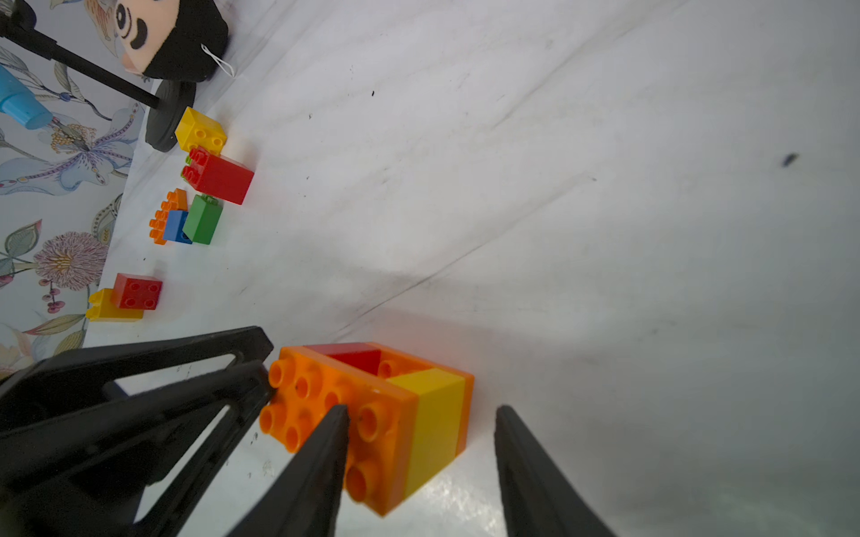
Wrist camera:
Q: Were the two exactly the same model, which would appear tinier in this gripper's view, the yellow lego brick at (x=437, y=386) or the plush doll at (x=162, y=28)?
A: The plush doll.
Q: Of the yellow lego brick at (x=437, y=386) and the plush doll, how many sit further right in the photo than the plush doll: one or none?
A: One.
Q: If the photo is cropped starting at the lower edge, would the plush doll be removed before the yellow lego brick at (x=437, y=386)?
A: No.
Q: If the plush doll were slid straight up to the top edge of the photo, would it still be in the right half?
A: No.
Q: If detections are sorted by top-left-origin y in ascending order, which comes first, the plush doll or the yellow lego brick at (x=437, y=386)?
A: The plush doll.
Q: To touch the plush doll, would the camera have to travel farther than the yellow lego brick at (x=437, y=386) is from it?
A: Yes.
